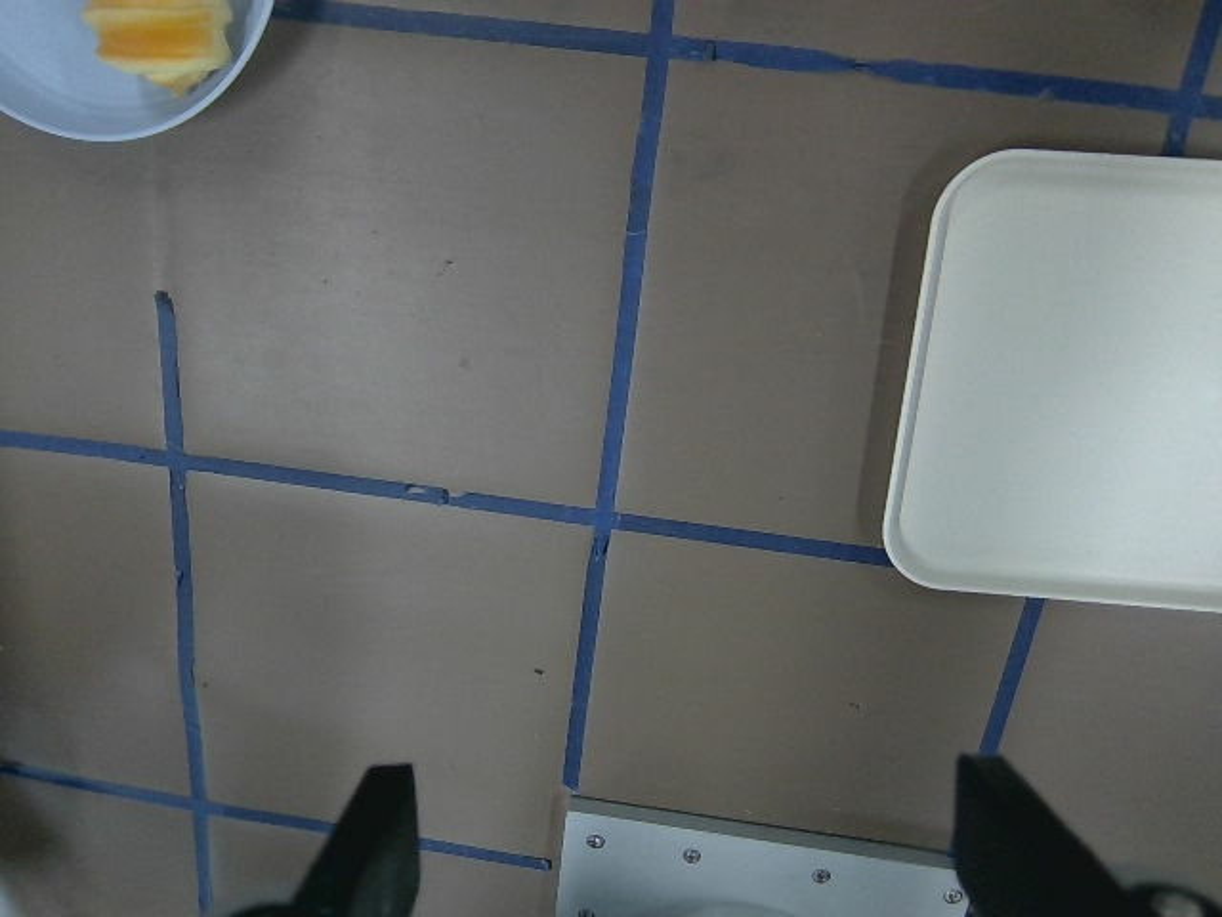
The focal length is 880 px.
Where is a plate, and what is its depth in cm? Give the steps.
Pixel: (1058, 467)
Endpoints: (1051, 596), (1077, 154)
Size in the image = sqrt((1077 - 1051)**2 + (596 - 154)**2) = 443 px
Physical size ~ 22.5 cm
Distance = focal length * physical size / size in the image = 880 * 22.5 / 443 = 44.7 cm
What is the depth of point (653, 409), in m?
0.46
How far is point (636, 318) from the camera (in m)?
0.45
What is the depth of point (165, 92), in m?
0.43
